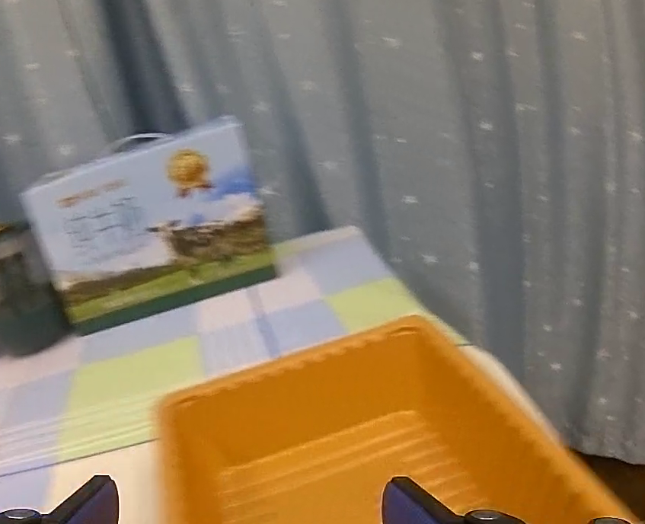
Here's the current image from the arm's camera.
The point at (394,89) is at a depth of 87.4 centimetres.
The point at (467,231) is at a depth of 97.1 centimetres.
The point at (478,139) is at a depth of 95.9 centimetres.
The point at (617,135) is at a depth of 96.5 centimetres.
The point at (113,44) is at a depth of 76.7 centimetres.
